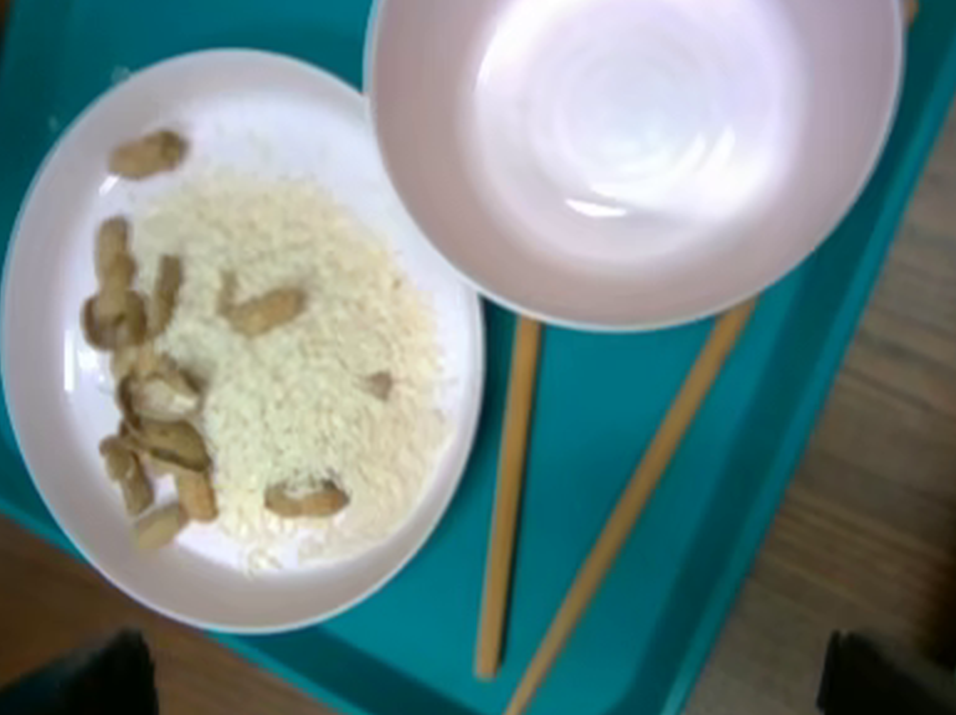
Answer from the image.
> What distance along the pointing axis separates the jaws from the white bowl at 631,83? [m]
It's 0.170 m.
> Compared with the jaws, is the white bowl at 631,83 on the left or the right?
Pretty sure it's right.
